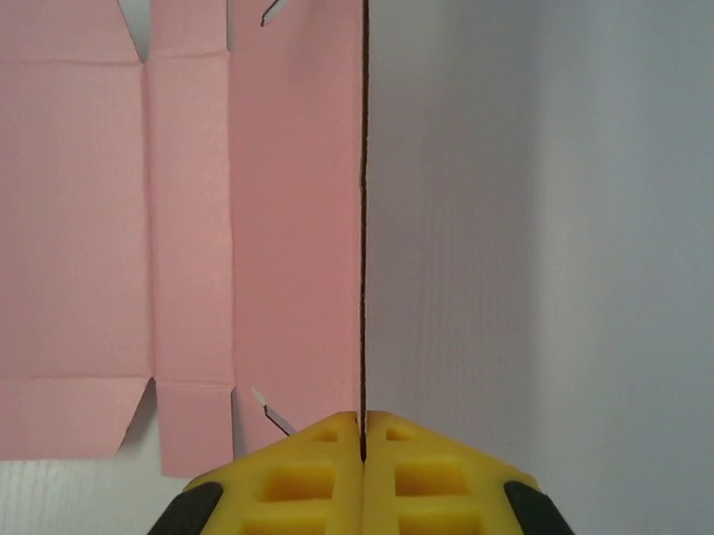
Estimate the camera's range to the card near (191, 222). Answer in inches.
~7.8 in
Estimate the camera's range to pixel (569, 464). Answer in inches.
~8.9 in
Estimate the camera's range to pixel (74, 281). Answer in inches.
~7.8 in
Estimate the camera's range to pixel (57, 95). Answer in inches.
~7.6 in
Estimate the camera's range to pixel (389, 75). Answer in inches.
~9.6 in
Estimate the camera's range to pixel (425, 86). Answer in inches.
~9.7 in
